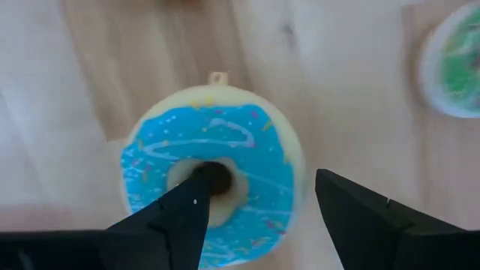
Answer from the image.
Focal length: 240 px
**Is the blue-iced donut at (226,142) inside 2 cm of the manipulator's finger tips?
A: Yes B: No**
B: No

